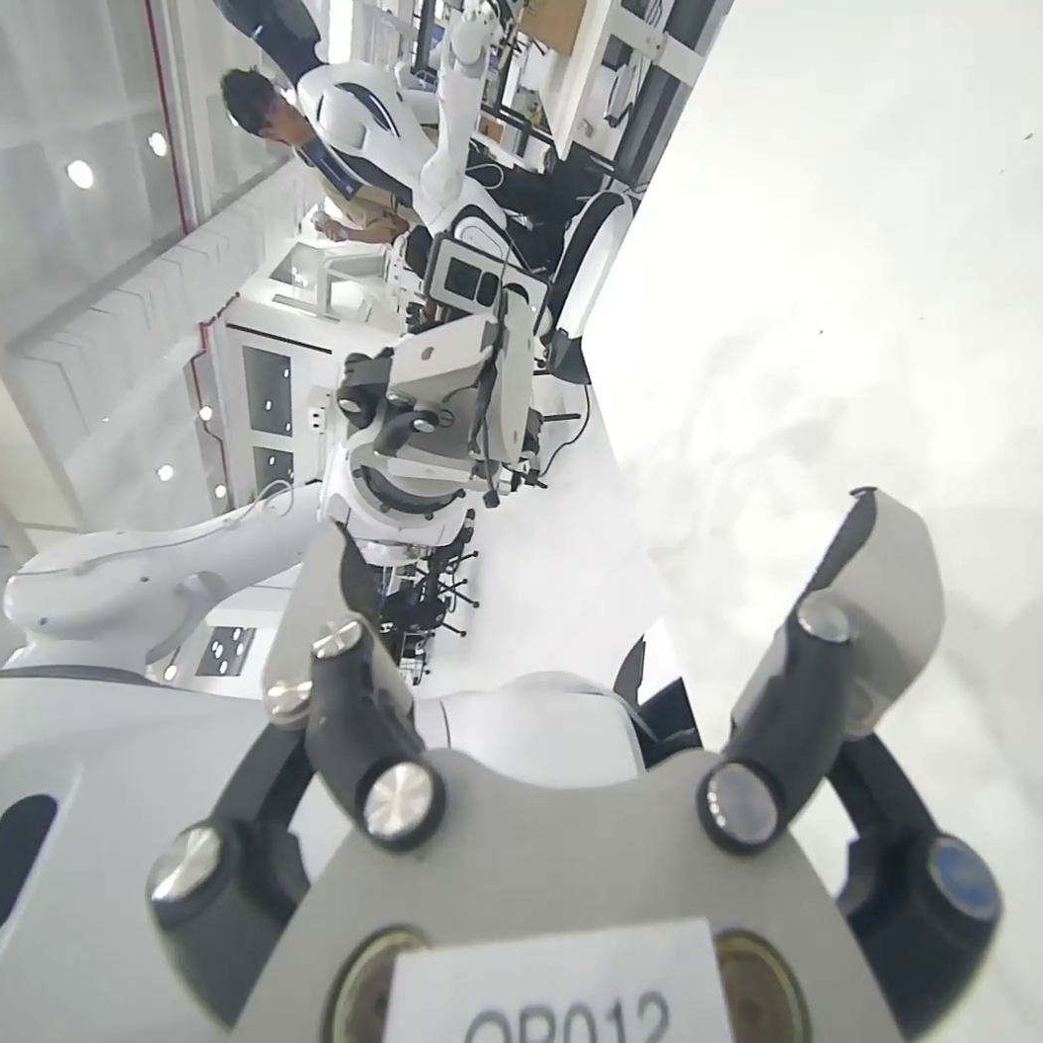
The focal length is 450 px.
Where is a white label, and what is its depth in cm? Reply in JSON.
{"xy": [646, 983], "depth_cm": 4.1}
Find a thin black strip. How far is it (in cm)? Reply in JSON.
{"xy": [229, 324], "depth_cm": 469.2}
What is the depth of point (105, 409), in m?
3.54
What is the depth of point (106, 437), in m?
3.67
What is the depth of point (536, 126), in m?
1.96
